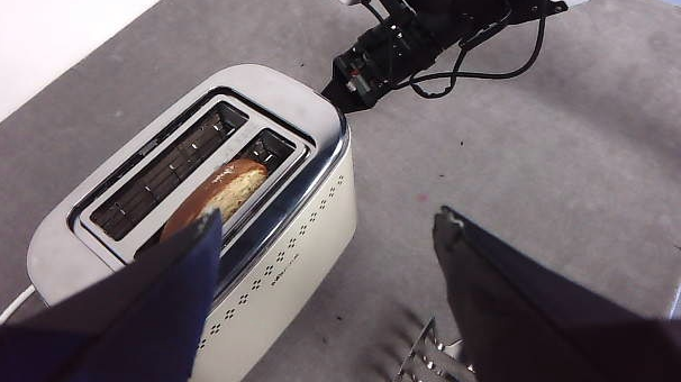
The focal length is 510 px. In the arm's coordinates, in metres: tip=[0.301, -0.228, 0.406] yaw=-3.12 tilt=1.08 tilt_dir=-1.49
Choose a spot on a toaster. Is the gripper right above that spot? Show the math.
Toaster: at (284, 238)
Where the gripper would land: below the image
Offset right in the image ≈ -0.058 m
Offset up in the image ≈ 0.117 m
Image right, in the arm's axes = (cos(yaw), sin(yaw)) = (cos(-3.12), sin(-3.12)) = (-1.000, -0.022)
Image up, in the arm's axes = (-sin(yaw), cos(yaw)) = (0.022, -1.000)
Move = offset right × image right + offset up × image up = -0.058 × (-1.000, -0.022) + 0.117 × (0.022, -1.000) = (0.061, -0.116) m
Goal = tip + move = (0.301, -0.228) + (0.061, -0.116) = (0.362, -0.344) m
Distance to move = √(0.061² + (-0.116)²) = 0.131 m
Lined up (within 0.02 m)? 0.131 ≥ 0.02, so no
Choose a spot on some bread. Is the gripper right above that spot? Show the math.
Bread: at (225, 191)
Where the gripper would land: below the image
Offset right in the image ≈ -0.099 m
Offset up in the image ≈ 0.144 m
Image right, in the arm's axes = (cos(yaw), sin(yaw)) = (cos(-3.12), sin(-3.12)) = (-1.000, -0.022)
Image up, in the arm's axes = (-sin(yaw), cos(yaw)) = (0.022, -1.000)
Move = offset right × image right + offset up × image up = -0.099 × (-1.000, -0.022) + 0.144 × (0.022, -1.000) = (0.102, -0.142) m
Goal = tip + move = (0.301, -0.228) + (0.102, -0.142) = (0.403, -0.370) m
Distance to move = √(0.102² + (-0.142)²) = 0.175 m
Lined up (within 0.02 m)? 0.175 ≥ 0.02, so no
